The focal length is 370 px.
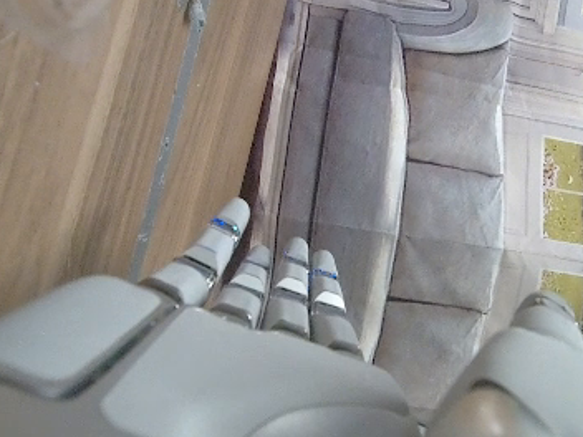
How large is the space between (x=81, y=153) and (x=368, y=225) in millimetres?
378

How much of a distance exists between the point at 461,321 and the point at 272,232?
298 millimetres

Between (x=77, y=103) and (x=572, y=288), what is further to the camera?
(x=572, y=288)

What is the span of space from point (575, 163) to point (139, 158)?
1.916 feet

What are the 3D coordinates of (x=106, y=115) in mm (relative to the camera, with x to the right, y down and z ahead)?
(-89, -46, 199)

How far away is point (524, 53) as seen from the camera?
0.535m

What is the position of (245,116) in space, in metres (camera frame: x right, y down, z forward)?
(-0.052, -0.115, 0.476)

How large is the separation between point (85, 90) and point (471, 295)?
0.490 m

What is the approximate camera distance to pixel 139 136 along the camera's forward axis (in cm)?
23.5

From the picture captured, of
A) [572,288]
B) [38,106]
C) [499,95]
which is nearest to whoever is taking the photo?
[38,106]

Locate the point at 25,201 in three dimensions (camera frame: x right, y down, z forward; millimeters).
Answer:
(-101, -5, 160)

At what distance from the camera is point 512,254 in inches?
18.66

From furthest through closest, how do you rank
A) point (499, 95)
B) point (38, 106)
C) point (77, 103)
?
1. point (499, 95)
2. point (77, 103)
3. point (38, 106)

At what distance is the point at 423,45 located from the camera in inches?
21.28

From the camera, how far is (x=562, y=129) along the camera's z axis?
0.519 meters

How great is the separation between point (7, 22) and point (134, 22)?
3.09 inches

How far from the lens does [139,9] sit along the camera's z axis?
20.9 cm

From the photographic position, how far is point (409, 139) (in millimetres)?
516

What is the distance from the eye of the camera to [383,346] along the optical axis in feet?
1.677

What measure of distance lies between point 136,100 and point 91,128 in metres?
0.041

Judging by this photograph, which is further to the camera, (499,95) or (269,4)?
(499,95)

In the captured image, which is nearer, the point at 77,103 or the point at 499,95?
the point at 77,103

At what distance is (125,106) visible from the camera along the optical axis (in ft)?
0.697
